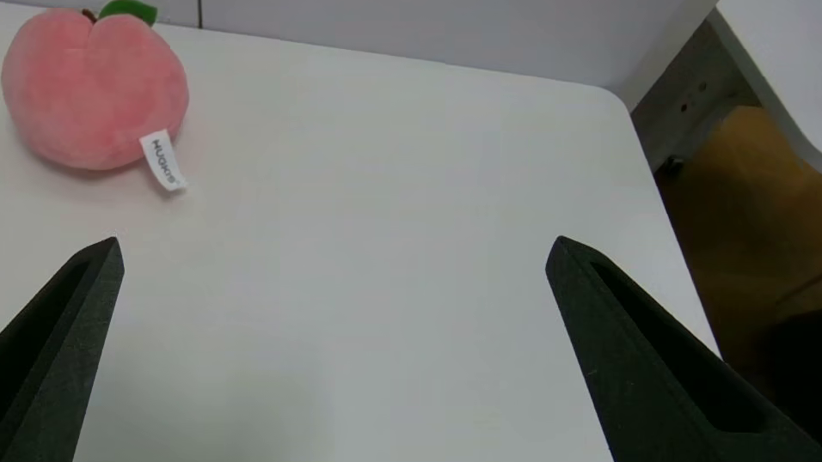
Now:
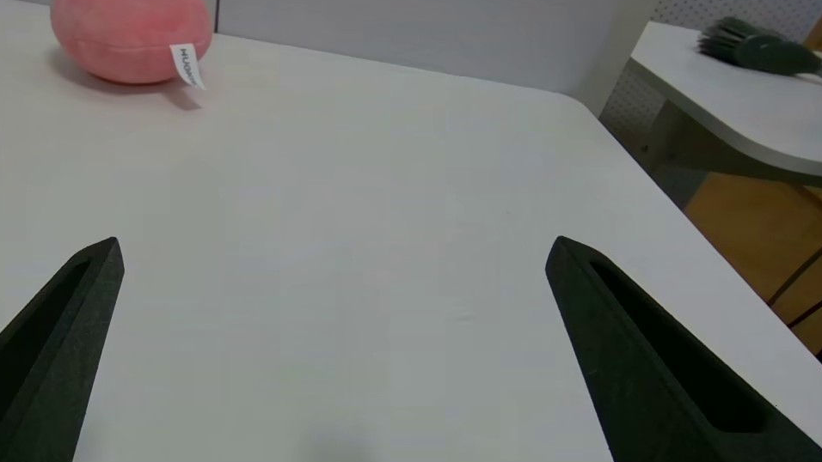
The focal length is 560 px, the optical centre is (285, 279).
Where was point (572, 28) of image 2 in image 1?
[621, 20]
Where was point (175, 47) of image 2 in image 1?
[146, 140]
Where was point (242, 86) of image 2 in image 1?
[229, 140]
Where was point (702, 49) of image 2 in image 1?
out of view
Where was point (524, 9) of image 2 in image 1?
[564, 1]
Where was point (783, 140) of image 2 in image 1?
out of view
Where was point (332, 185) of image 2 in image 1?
[323, 315]
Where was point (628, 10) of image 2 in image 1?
[695, 0]
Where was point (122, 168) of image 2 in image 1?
hidden
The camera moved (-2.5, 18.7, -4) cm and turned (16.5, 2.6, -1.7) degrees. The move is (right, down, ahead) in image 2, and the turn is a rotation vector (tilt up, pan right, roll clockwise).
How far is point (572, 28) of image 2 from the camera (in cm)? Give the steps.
Match in image 1: (621, 20)
Lens distortion: small
Corrected for the turn = (621, 20) rotated by (-16.5, -2.6, 1.7) degrees = (567, 209)
Parallax in y = 209 − 28 = 181 px
Pixels from centre = 209 − 279 = -70 px
Depth = (focal length × move down − pixels from centre × move ahead) / parallax = (560 × 18.7 − (-70) × (-4)) / 181 = (10472 − 280) / 181 = 10192 / 181 = 56.3 cm
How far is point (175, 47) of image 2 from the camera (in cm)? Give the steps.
Match in image 1: (146, 140)
Lens distortion: small
Corrected for the turn = (146, 140) rotated by (-16.5, -2.6, 1.7) degrees = (125, 299)
Parallax in y = 299 − 47 = 252 px
Pixels from centre = 299 − 279 = 20 px
Depth = (focal length × move down − pixels from centre × move ahead) / parallax = (560 × 18.7 − 20 × (-4)) / 252 = (10472 − (-80)) / 252 = 10552 / 252 = 41.9 cm
